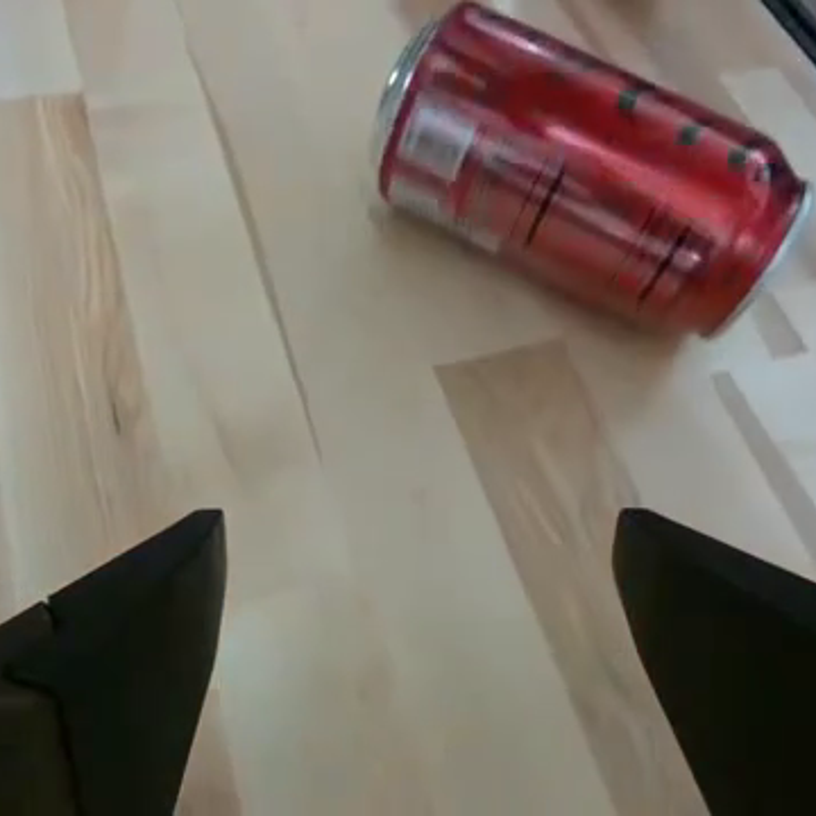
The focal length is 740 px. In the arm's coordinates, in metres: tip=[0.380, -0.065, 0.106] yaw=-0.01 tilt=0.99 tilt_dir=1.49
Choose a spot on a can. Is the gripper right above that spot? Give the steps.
Can: at (610, 184)
Where the gripper would land: (358, 710)
Offset right in the picture ≈ 0.068 m
Offset up in the picture ≈ 0.133 m
Picture right, in the arm's axes = (cos(yaw), sin(yaw)) = (cos(-0.01), sin(-0.01)) = (1.000, -0.010)
Picture up, in the arm's axes = (-sin(yaw), cos(yaw)) = (0.010, 1.000)
Move = offset right × picture right + offset up × picture up = 0.068 × (1.000, -0.010) + 0.133 × (0.010, 1.000) = (0.069, 0.132) m
Target = tip + move = (0.380, -0.065) + (0.069, 0.132) = (0.449, 0.067) m
Distance to move = √(0.069² + 0.132²) = 0.149 m
Lined up (within 0.02 m)? 0.149 ≥ 0.02, so no
